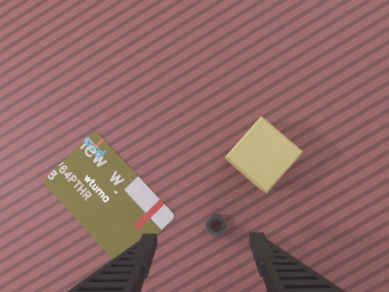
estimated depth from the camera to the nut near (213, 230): 0.191 m.
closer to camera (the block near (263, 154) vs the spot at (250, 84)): The block near (263, 154).
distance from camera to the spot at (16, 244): 0.209 m.
